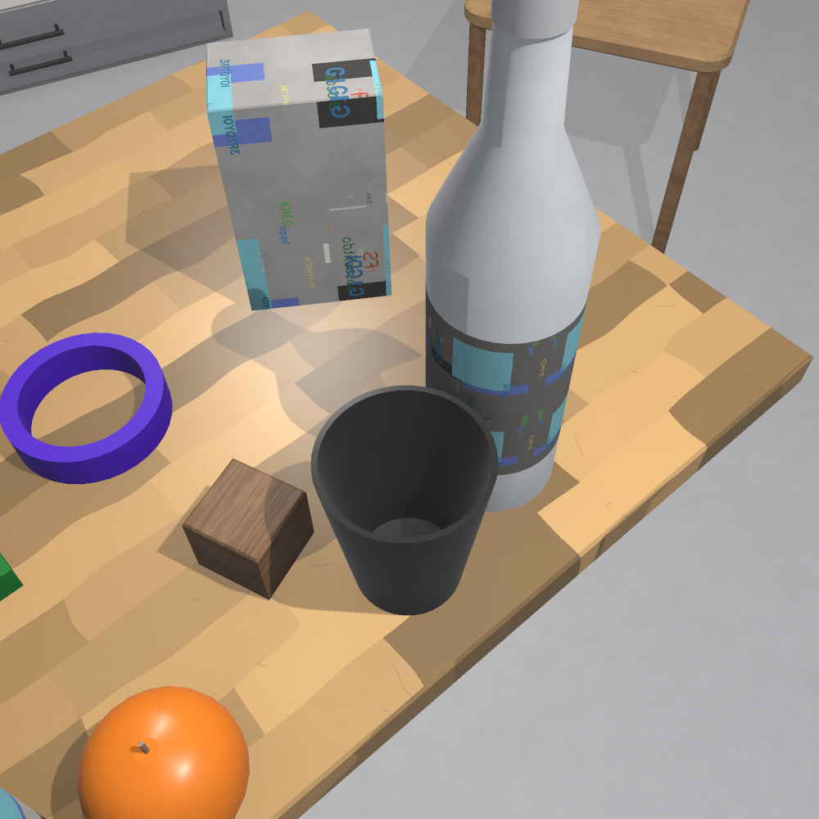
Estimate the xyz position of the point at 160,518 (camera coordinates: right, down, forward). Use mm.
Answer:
(-143, 63, 533)

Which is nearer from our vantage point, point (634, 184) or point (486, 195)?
point (486, 195)

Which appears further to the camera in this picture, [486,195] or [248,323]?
[248,323]

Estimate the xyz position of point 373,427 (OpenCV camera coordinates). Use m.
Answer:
(-0.018, 0.009, 0.464)

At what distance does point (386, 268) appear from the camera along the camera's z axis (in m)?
0.61

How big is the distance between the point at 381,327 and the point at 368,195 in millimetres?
94

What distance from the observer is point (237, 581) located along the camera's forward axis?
503mm

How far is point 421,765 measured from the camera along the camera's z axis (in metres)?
1.25

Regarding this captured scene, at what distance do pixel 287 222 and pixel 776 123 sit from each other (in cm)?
180.3

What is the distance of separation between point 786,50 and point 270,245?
2.05 metres

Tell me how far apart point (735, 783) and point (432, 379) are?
1013 mm

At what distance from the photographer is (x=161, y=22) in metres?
2.05

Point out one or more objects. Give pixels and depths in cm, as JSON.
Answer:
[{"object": "cup", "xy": [405, 490], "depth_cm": 50.8}, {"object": "cube", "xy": [250, 527], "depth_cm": 47.5}]

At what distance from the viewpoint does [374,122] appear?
1.695 feet

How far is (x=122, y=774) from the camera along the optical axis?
38.5 cm

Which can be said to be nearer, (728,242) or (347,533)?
(347,533)

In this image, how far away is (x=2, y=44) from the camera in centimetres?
191.1

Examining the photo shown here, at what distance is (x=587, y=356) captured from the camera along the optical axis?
598 mm
